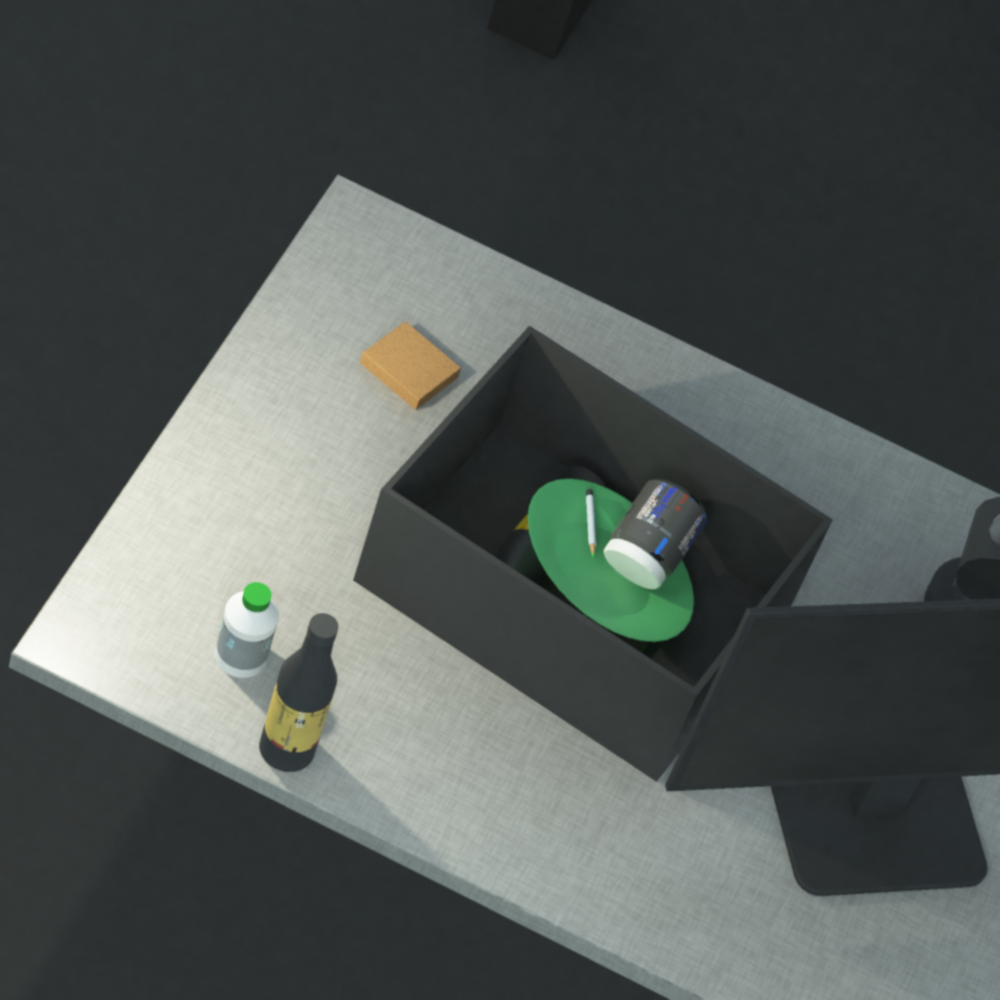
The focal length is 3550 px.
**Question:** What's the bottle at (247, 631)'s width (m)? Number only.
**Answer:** 0.05

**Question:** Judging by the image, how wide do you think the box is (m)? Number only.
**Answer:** 0.09

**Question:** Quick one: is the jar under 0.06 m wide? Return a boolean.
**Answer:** false

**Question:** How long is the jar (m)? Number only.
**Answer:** 0.12

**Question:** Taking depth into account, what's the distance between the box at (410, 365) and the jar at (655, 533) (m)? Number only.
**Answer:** 0.39

